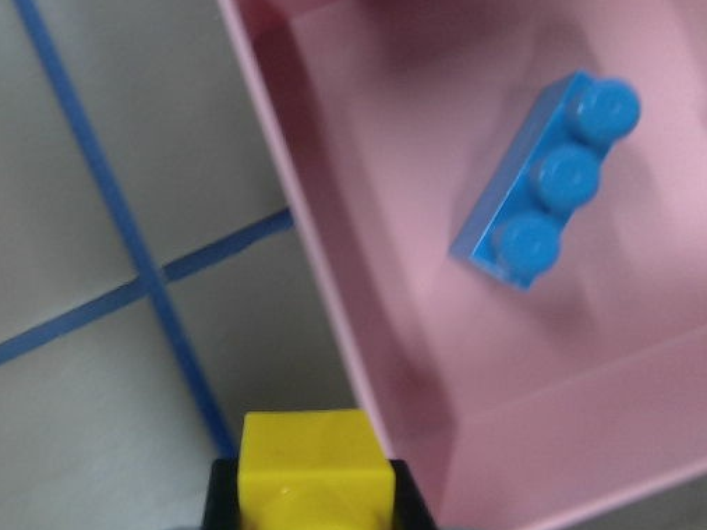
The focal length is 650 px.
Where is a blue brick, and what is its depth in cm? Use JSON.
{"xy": [545, 176], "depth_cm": 26.4}
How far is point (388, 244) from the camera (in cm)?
30.9
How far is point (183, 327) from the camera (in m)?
0.310
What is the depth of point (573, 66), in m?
0.308
